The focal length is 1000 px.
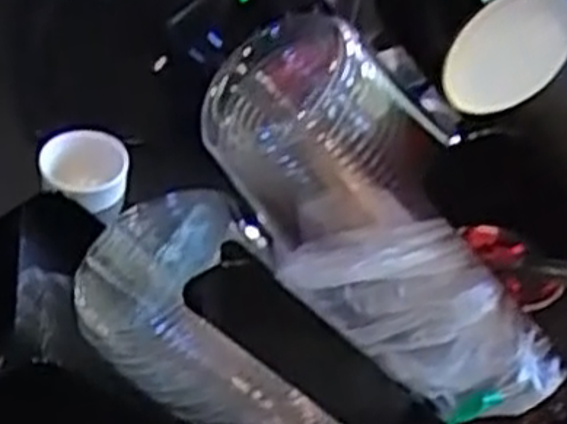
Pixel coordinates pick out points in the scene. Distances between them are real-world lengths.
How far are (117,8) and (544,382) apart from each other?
0.699m

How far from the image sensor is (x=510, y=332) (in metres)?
0.443

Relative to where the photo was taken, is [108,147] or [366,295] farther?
[108,147]

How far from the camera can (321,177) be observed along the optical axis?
401 millimetres

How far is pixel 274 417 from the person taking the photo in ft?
1.592

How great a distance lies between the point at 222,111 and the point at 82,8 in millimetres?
675

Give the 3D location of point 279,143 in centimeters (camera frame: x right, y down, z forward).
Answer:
(-0.2, -2.5, 37.7)

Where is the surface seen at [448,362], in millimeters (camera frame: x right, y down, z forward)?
(69, 64, 437)

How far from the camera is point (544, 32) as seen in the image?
0.385 meters

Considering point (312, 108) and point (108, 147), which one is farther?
point (108, 147)

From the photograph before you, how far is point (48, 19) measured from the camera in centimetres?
104.8

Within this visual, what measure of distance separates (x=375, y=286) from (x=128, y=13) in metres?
0.704

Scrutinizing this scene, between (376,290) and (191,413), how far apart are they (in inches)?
4.95

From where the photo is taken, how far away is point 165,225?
19.51 inches

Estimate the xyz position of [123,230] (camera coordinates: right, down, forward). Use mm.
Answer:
(-81, 9, 500)

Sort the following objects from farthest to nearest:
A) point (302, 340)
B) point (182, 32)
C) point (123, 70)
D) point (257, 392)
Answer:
point (123, 70) > point (182, 32) > point (302, 340) > point (257, 392)

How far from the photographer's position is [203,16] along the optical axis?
0.920m

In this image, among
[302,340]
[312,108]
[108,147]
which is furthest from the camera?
[108,147]

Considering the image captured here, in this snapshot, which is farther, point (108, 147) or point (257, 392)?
point (108, 147)

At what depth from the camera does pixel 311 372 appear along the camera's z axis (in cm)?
55.8

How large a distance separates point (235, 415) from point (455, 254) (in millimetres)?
144

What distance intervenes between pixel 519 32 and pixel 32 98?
0.863m

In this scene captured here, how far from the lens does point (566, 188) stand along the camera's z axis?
740mm
